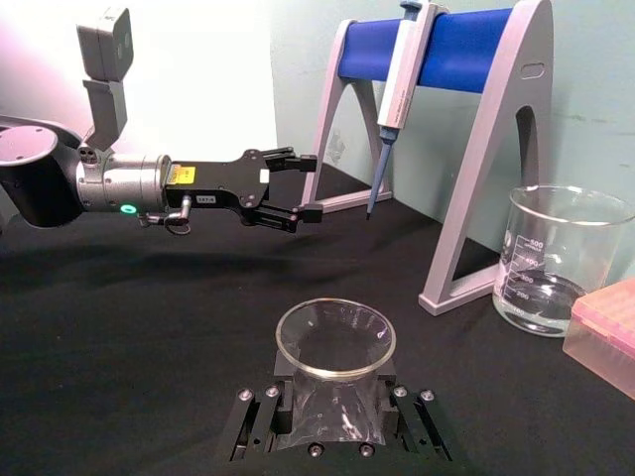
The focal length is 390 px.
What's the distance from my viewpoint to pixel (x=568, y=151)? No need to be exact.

15 in.

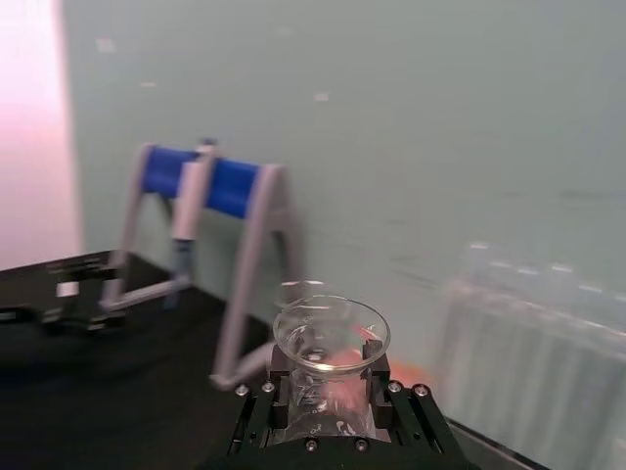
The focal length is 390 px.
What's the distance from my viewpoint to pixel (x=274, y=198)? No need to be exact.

18 in.

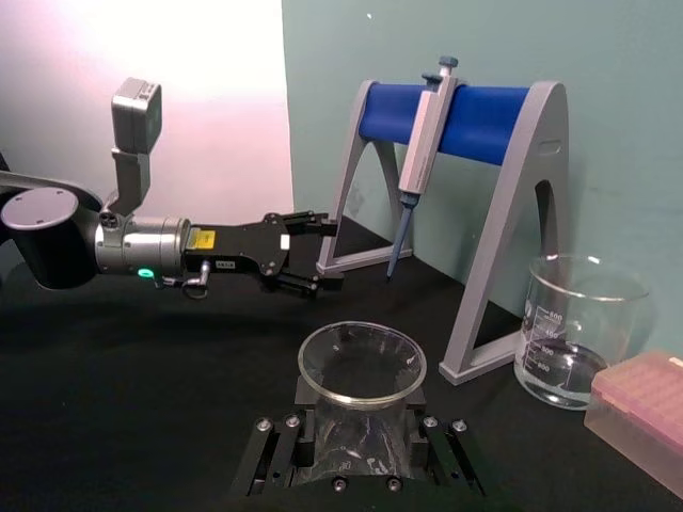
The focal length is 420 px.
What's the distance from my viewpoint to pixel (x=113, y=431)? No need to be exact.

14 in.

